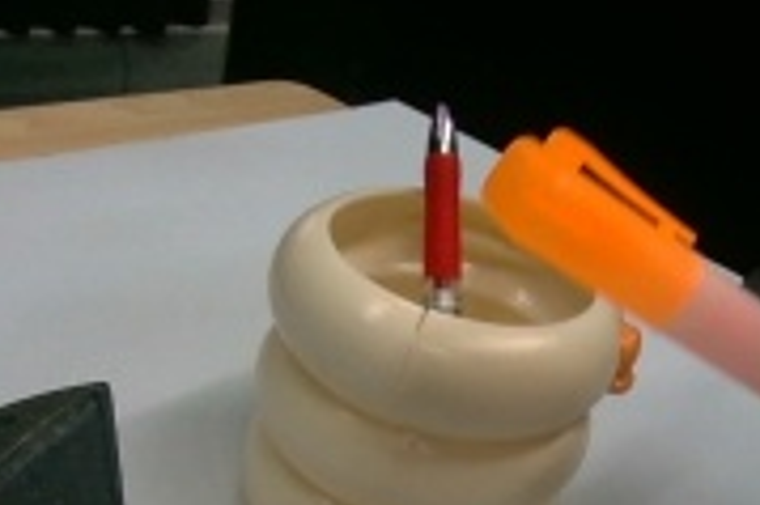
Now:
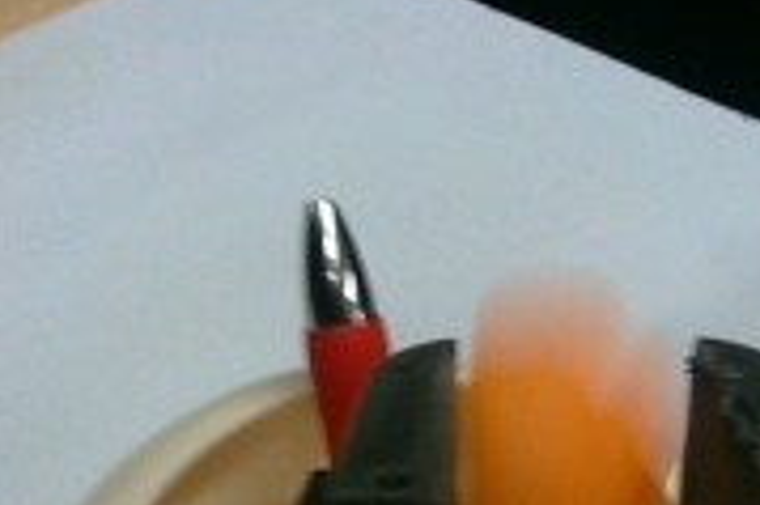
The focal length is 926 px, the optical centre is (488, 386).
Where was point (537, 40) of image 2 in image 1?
hidden
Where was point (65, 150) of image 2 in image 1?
[250, 188]
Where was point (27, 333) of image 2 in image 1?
[220, 262]
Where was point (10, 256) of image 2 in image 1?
[213, 228]
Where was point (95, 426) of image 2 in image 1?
[256, 309]
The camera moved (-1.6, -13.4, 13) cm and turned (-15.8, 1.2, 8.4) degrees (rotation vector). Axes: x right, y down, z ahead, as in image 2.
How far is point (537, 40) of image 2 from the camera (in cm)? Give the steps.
Match in image 1: hidden, so can't triangulate
Estimated depth ≈ 41.8 cm
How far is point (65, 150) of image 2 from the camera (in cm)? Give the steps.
Match in image 1: (250, 188)
Lens distortion: small
Without the rotation = (250, 188) rotated by (15.8, -1.2, -8.4) degrees = (155, -60)
Parallax in y = -60 − 150 = -210 px
Pixels from centre = -60 − 386 = -446 px
Depth = (focal length × move down − pixels from centre × move ahead) ÷ parallax = (926 × (-13.4) − (-446) × 13) ÷ (-210) = (-12408.4 − (-5798)) ÷ (-210) = -6610.4 ÷ (-210) = 31.5 cm
